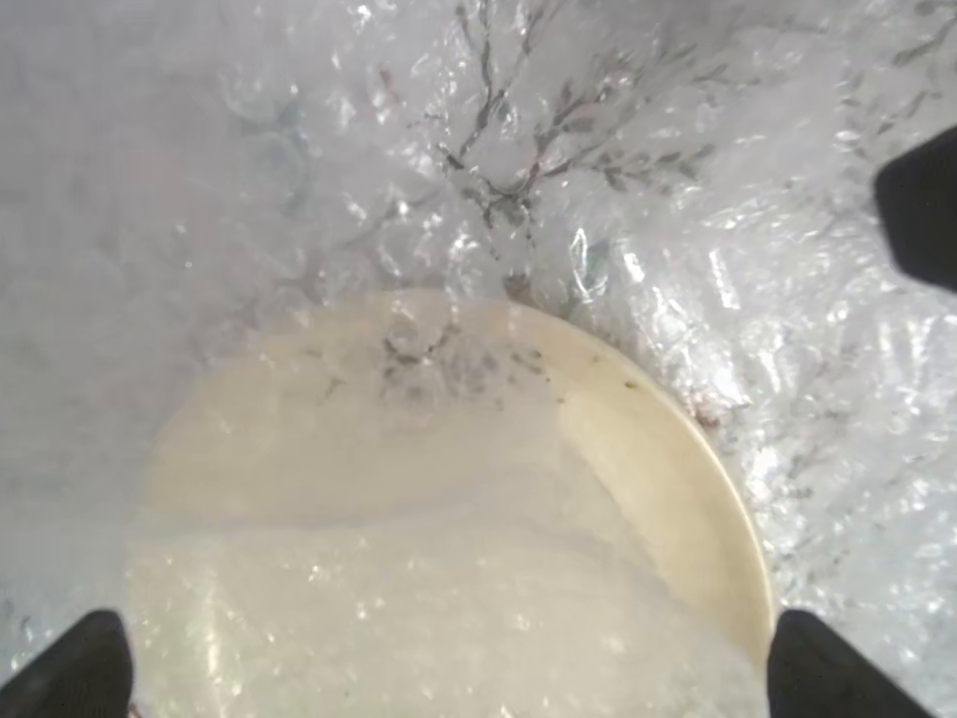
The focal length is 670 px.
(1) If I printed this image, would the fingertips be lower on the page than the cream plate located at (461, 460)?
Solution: yep
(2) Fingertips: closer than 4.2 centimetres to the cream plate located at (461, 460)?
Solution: nope
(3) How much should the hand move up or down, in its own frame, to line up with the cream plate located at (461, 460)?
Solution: down: 2.6 centimetres
